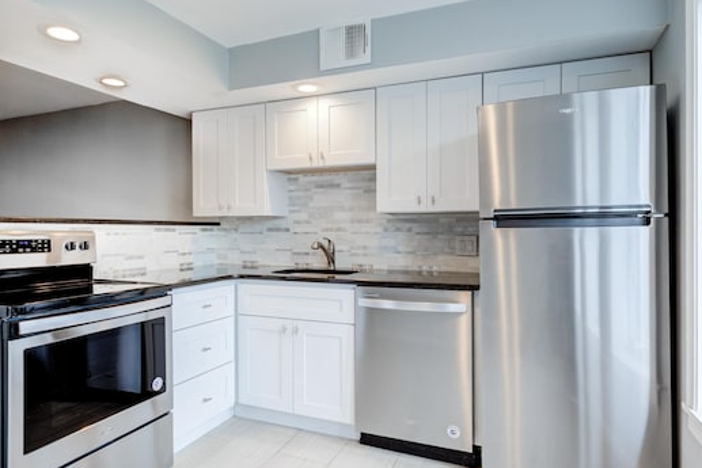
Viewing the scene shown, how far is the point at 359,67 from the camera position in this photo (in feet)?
8.09

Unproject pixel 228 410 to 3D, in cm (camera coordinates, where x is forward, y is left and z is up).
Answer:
(276, 78, -113)

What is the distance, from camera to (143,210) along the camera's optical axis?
2989 millimetres

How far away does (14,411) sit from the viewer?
4.92 ft

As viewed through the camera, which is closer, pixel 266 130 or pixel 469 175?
pixel 469 175

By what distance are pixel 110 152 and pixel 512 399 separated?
2.70 meters

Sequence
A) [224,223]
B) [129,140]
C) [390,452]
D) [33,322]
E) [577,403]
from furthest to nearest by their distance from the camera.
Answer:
[224,223] > [129,140] > [390,452] > [577,403] > [33,322]

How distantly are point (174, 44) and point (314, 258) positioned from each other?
64.5 inches

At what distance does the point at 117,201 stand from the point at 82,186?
261 mm

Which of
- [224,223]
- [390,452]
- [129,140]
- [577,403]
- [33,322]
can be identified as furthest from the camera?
[224,223]

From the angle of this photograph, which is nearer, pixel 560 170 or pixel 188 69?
pixel 560 170

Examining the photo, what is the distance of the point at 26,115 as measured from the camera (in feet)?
7.48

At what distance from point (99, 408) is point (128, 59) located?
172cm

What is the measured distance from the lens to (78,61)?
2.31 meters

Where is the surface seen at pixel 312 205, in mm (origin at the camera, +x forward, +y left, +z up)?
(3277, 283, 209)

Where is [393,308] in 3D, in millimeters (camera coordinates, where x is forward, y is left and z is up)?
(2319, -223, -397)

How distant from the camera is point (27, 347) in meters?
1.54

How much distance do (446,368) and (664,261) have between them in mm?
1061

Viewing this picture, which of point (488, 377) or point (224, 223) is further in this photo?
point (224, 223)

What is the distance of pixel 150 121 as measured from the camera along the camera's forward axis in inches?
124

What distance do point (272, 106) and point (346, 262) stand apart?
3.93 ft

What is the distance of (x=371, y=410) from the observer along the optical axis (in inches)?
93.6

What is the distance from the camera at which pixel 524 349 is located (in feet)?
6.42
